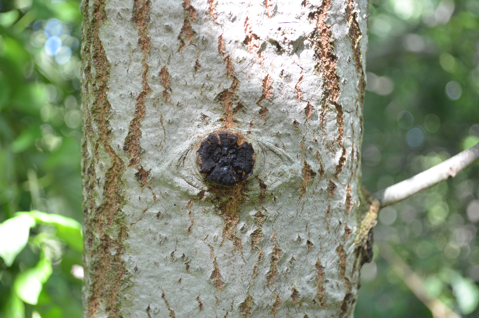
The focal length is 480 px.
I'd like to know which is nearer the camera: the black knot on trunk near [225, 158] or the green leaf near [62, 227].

The black knot on trunk.

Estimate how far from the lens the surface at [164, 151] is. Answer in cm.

30.5 centimetres.

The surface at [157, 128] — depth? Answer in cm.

30.5 centimetres.

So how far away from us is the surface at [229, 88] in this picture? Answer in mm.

304 millimetres.

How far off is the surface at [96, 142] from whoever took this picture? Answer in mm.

320 millimetres.

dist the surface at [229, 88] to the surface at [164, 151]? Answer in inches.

2.3 inches.

